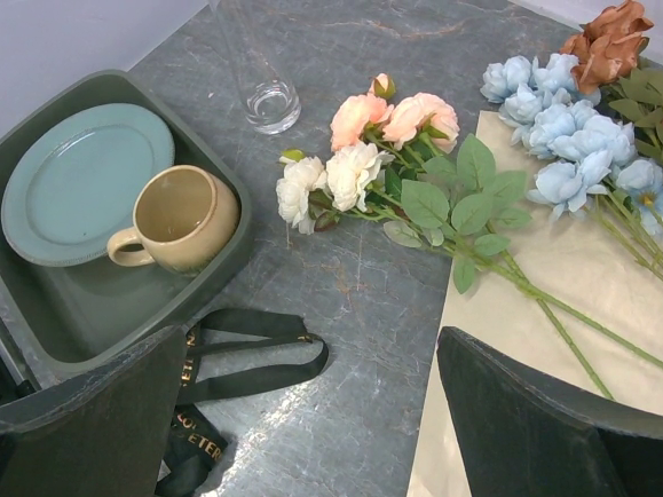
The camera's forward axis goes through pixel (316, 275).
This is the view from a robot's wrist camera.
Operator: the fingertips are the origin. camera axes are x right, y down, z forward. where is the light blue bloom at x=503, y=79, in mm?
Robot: 194, -223, 307
